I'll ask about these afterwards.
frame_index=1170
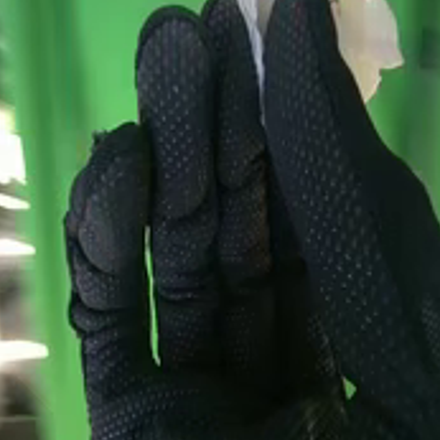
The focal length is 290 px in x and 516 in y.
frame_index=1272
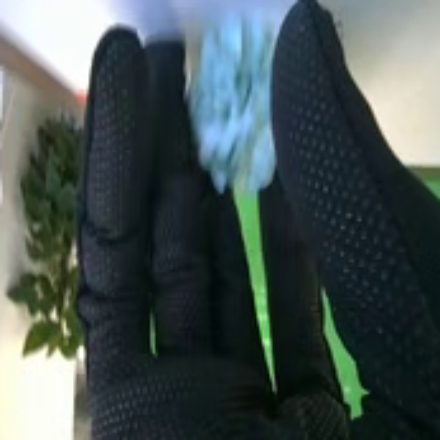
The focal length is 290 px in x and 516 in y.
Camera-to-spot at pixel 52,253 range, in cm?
246.4 centimetres
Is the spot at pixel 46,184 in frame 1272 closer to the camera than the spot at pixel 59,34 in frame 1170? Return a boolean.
false
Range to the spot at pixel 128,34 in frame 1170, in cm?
110.7 centimetres
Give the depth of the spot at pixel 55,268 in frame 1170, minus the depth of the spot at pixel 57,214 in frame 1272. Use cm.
-131.8 centimetres
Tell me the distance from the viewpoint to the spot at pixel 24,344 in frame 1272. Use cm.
247.1 centimetres
